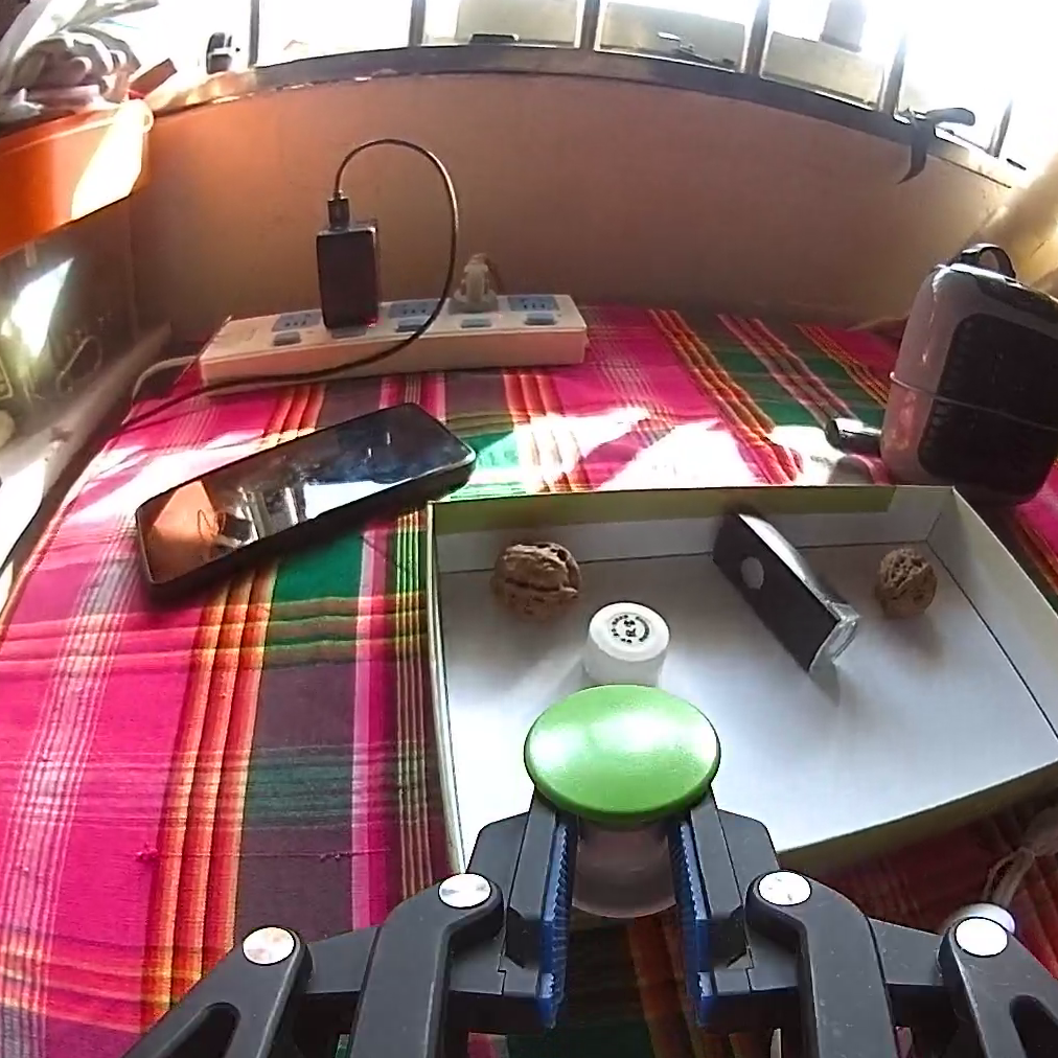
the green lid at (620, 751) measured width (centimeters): 3.2
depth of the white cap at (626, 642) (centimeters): 21.0
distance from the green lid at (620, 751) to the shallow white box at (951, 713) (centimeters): 18.0
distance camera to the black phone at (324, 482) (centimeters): 26.7
